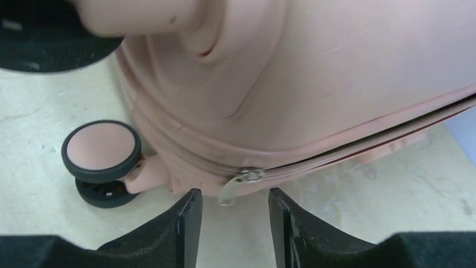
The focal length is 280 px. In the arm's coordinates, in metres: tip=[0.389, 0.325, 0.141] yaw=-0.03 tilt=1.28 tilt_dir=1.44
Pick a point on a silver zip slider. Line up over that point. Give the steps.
Silver zip slider: at (250, 176)
Where the gripper would land: (194, 232)
Offset right in the picture ≈ 0.009 m
Offset up in the picture ≈ 0.013 m
Picture right, in the arm's axes = (cos(yaw), sin(yaw)) = (cos(-0.03), sin(-0.03)) = (1.000, -0.030)
Picture up, in the arm's axes = (-sin(yaw), cos(yaw)) = (0.030, 1.000)
Move = offset right · picture right + offset up · picture up = 0.009 · (1.000, -0.030) + 0.013 · (0.030, 1.000) = (0.009, 0.013) m
New position = tip + move = (0.389, 0.325) + (0.009, 0.013) = (0.398, 0.338) m
Length of the move = √(0.009² + 0.013²) = 0.016 m
Lined up before moving (within 0.02 m)? 0.016 < 0.02, so yes
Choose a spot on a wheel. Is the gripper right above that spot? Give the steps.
Wheel: at (102, 156)
Where the gripper would land: (194, 232)
Offset right in the picture ≈ -0.080 m
Offset up in the picture ≈ 0.042 m
Picture right, in the arm's axes = (cos(yaw), sin(yaw)) = (cos(-0.03), sin(-0.03)) = (1.000, -0.030)
Picture up, in the arm's axes = (-sin(yaw), cos(yaw)) = (0.030, 1.000)
Move = offset right · picture right + offset up · picture up = -0.080 · (1.000, -0.030) + 0.042 · (0.030, 1.000) = (-0.079, 0.044) m
New position = tip + move = (0.389, 0.325) + (-0.079, 0.044) = (0.310, 0.369) m
Length of the move = √((-0.079)² + 0.044²) = 0.090 m
Lined up (within 0.02 m)? 0.090 ≥ 0.02, so no
